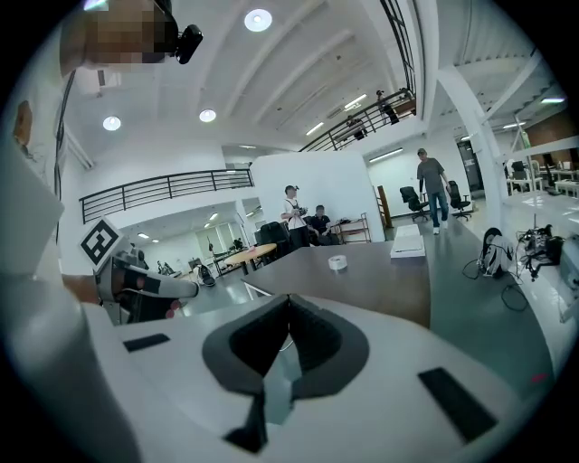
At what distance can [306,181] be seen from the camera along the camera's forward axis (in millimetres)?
3520

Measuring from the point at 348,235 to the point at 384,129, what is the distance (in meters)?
3.375

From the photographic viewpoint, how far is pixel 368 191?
266.2cm

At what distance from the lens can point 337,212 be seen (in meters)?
3.171

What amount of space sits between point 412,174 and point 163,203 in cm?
787.4

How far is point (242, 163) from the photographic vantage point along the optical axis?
17.239ft

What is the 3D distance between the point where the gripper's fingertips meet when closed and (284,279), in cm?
82.3

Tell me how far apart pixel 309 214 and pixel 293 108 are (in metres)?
4.911

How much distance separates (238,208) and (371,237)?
4153 mm

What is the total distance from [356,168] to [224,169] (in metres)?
4.280

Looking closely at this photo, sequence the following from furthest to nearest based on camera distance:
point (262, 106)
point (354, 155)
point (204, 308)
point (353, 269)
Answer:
point (262, 106) → point (354, 155) → point (204, 308) → point (353, 269)

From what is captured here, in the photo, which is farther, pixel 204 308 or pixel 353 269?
pixel 204 308

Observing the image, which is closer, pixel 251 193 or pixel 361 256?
pixel 361 256

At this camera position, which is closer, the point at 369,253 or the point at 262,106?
the point at 369,253

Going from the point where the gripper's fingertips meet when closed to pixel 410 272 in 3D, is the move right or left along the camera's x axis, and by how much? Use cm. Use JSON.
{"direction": "right", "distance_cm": 56.5}

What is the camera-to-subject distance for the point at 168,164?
3.267m

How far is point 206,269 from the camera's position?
12.039 feet

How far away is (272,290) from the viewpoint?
0.761 meters

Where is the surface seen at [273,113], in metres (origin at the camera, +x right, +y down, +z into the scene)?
(-0.662, -4.953, 4.804)

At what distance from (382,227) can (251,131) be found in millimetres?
6113

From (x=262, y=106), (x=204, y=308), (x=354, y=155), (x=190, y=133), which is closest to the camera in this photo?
(x=204, y=308)

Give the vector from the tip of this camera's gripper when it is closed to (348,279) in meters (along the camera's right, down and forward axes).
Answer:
(0.316, 0.213, 0.541)

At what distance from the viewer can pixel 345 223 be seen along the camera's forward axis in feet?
9.955

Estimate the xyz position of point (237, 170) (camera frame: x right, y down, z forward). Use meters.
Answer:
(-1.975, -2.229, 4.798)

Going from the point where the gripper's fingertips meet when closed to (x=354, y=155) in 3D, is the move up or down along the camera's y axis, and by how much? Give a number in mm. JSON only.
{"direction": "up", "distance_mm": 1683}

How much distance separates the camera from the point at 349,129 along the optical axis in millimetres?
3838

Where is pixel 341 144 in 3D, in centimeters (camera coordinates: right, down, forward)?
(190.0, -306.3, 429.7)
